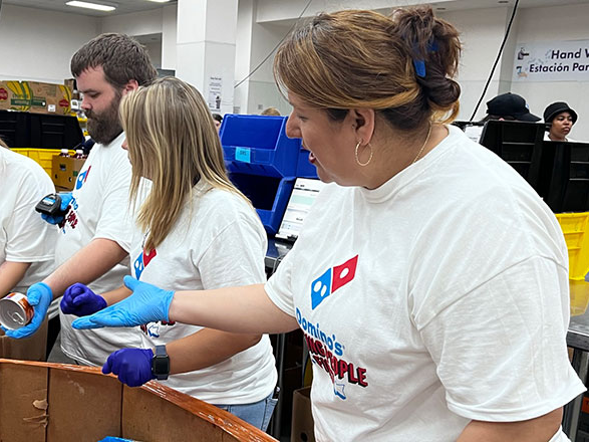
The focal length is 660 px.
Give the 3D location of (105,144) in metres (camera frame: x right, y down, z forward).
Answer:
(-0.52, -0.21, 1.78)

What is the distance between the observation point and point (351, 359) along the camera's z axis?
0.89 metres

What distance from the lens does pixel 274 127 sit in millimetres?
3046

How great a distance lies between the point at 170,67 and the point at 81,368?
1053cm

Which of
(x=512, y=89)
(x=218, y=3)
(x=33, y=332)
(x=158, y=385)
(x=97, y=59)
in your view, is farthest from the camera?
(x=512, y=89)

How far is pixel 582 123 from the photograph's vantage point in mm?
8124

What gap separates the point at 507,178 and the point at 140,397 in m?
0.74

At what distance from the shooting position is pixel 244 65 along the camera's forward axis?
1035 centimetres

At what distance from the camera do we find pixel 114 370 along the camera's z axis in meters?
1.14

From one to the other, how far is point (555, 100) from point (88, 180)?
751 centimetres

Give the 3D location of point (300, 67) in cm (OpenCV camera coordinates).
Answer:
(1, -19, 84)

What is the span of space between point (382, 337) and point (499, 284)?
0.55 ft

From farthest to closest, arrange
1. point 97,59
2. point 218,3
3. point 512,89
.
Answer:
1. point 512,89
2. point 218,3
3. point 97,59

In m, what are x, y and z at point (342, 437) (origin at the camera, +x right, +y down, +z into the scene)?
(0.07, 0.31, 0.97)

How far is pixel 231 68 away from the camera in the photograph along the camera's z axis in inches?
286

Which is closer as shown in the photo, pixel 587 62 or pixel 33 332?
pixel 33 332

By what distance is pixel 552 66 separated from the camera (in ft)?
26.9

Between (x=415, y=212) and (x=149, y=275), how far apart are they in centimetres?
67

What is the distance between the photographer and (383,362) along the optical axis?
2.83ft

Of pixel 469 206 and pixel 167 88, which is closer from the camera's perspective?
pixel 469 206

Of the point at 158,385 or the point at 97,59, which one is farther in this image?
the point at 97,59

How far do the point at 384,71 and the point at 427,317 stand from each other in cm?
29

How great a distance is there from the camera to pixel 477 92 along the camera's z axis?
865 centimetres
